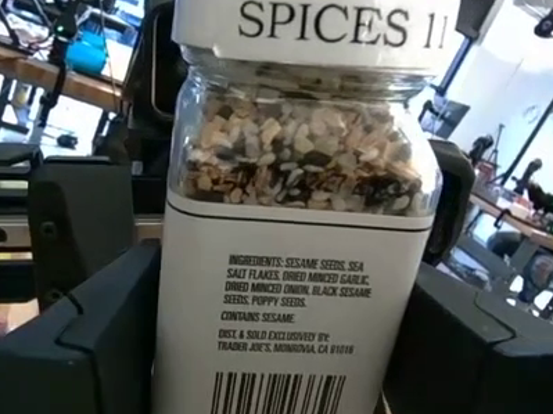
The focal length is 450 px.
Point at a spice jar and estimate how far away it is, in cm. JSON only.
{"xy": [302, 198], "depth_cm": 6.9}
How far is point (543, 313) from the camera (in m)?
2.991
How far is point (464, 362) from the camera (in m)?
0.064
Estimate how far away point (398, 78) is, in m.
0.067
